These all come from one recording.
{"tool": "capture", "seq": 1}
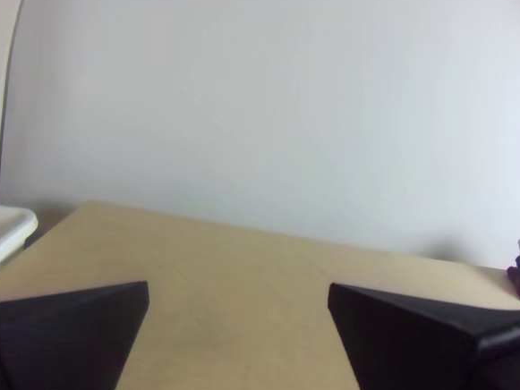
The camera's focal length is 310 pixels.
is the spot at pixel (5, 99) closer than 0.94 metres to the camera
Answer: Yep.
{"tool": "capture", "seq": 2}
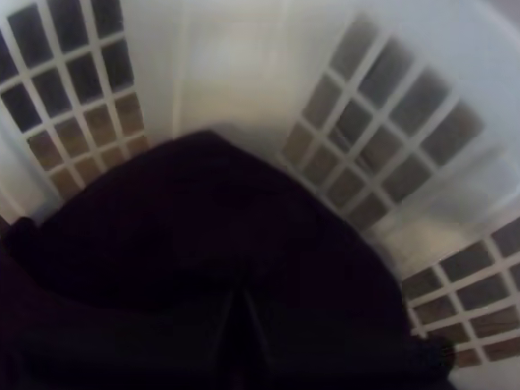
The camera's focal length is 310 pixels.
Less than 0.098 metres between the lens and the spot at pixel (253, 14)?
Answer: Nope.
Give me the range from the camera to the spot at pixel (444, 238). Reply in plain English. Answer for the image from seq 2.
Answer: The spot at pixel (444, 238) sits about 0.150 metres away.
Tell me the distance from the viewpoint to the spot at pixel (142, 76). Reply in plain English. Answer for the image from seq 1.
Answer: Maybe 0.594 metres.
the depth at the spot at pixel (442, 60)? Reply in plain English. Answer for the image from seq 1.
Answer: Approximately 0.629 metres.
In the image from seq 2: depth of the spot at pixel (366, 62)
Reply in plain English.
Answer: About 0.144 metres.
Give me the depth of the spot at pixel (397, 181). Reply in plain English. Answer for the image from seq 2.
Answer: About 0.163 metres.
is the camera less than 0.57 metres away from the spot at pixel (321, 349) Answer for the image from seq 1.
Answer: Yep.
